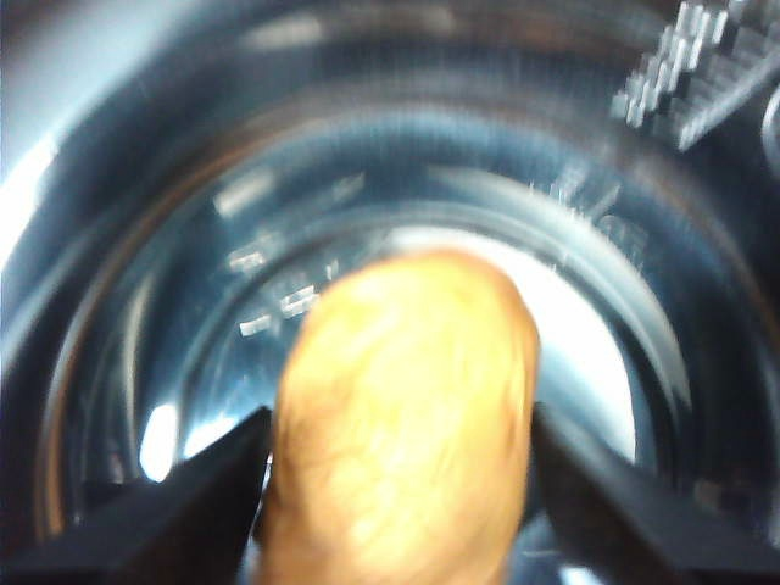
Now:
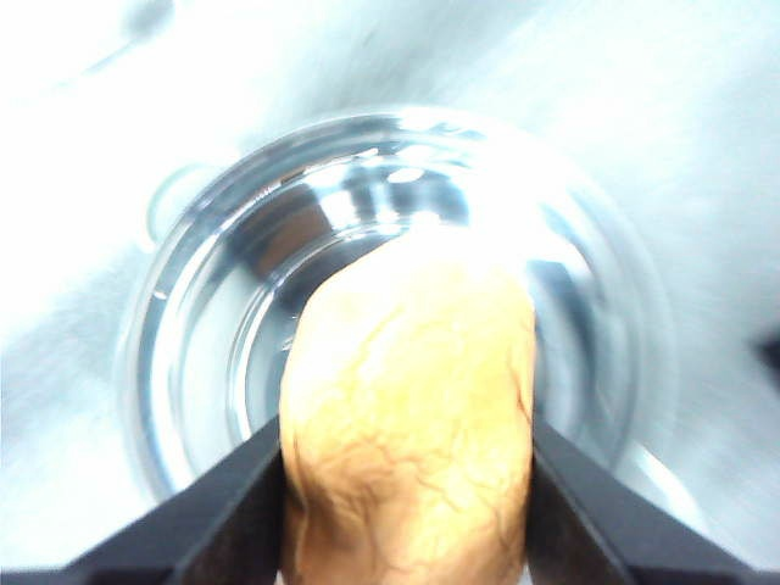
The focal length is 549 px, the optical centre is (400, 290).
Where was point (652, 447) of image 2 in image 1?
out of view
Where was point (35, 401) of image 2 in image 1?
out of view
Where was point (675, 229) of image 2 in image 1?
out of view
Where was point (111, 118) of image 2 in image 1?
out of view
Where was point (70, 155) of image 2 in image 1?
out of view
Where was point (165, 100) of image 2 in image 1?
out of view
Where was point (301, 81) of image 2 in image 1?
out of view
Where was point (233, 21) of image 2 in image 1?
out of view
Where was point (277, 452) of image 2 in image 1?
on the gripper
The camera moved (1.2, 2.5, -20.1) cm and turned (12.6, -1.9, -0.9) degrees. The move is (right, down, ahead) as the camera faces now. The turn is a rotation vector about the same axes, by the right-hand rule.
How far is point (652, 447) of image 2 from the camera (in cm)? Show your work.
Same point in image 1: out of view, so can't triangulate
Depth by eye ≈ 34.9 cm
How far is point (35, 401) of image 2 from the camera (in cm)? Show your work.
Same point in image 1: out of view, so can't triangulate
Depth by eye ≈ 39.1 cm
